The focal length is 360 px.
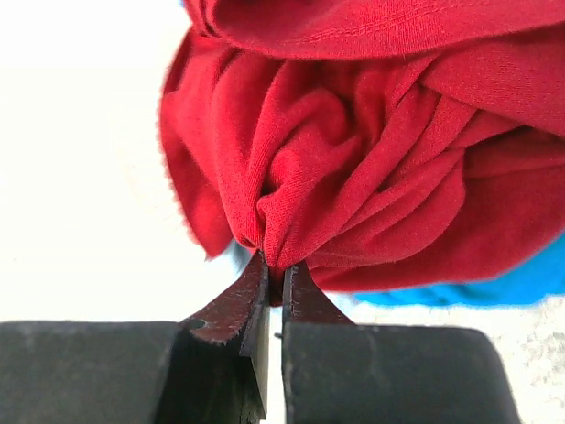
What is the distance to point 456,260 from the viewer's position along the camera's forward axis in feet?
0.561

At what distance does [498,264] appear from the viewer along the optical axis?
6.60 inches

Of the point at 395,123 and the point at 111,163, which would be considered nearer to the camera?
the point at 395,123

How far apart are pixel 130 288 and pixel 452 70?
353 mm

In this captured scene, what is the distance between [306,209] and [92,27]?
0.340m

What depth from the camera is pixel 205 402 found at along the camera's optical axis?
0.046 metres

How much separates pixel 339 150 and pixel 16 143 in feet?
1.270

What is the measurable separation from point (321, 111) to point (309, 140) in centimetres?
1.9

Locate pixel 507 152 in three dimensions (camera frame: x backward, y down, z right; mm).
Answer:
(-157, -27, 101)

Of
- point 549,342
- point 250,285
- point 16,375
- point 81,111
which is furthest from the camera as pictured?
point 81,111

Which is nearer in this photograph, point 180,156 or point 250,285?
point 250,285

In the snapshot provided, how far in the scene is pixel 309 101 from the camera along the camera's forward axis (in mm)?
140

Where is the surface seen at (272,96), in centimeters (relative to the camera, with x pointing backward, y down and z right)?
(-13.8, -4.4, -0.4)

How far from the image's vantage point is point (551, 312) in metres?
0.300

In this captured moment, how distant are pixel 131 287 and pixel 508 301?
334mm

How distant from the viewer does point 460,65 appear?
0.422 feet

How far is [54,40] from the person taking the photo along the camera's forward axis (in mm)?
357

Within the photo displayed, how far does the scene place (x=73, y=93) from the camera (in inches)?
14.16

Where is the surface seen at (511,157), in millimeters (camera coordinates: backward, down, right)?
(-157, -24, 103)

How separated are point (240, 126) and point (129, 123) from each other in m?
0.177

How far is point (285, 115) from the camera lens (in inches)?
5.34

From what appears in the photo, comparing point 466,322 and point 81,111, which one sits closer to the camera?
point 466,322

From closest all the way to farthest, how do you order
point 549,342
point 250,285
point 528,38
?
1. point 250,285
2. point 528,38
3. point 549,342
